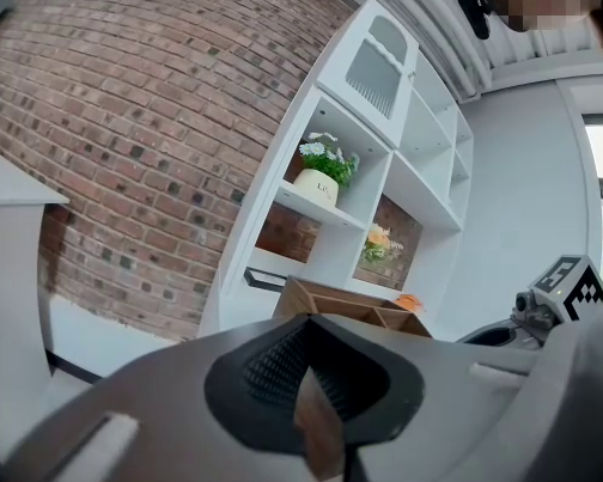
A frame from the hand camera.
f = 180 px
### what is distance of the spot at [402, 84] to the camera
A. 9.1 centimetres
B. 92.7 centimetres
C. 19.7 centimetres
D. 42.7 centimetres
D.

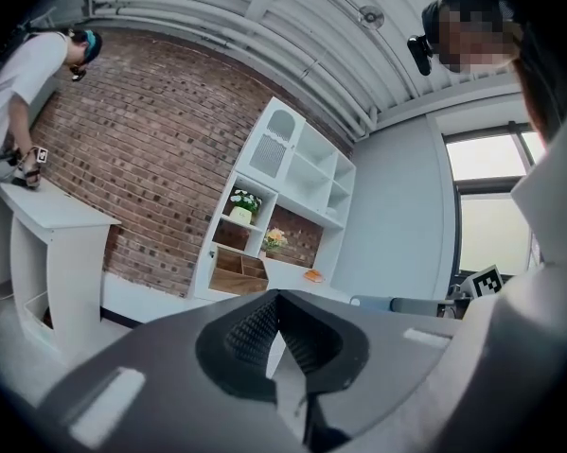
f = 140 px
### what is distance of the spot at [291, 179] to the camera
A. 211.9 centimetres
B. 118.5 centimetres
B.

